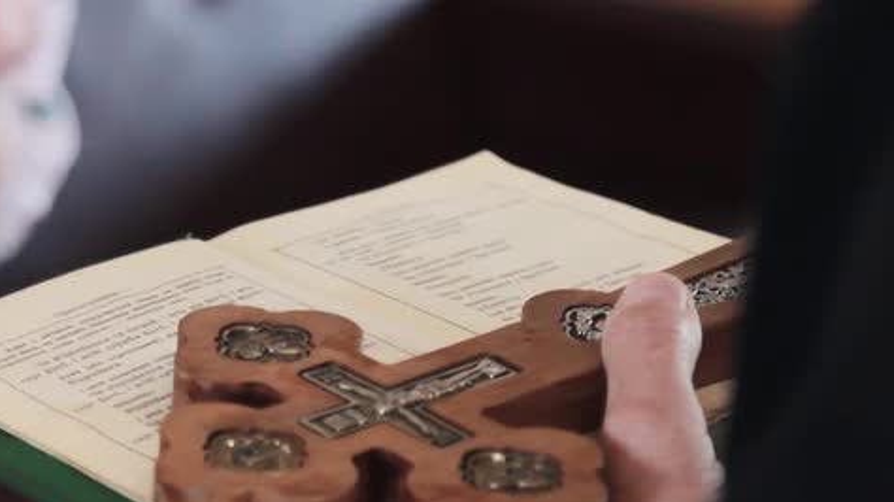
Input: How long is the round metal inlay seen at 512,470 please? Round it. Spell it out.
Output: one inch
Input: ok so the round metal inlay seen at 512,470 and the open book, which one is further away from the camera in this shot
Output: the open book
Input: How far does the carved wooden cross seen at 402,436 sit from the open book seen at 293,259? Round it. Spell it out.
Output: seven inches
